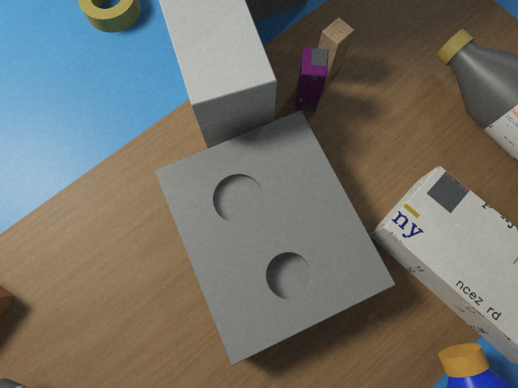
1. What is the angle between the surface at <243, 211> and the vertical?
90°.
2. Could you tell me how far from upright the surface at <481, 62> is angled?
51°.
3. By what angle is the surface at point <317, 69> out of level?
0°.
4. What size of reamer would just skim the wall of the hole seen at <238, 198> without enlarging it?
4.1 centimetres.
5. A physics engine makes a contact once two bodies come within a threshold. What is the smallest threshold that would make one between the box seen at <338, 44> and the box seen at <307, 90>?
1.4 centimetres.
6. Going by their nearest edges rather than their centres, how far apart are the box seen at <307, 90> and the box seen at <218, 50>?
2.8 centimetres.
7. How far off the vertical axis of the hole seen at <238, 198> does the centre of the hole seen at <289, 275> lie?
7.2 centimetres.
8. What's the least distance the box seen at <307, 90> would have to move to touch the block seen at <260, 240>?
1.9 centimetres.
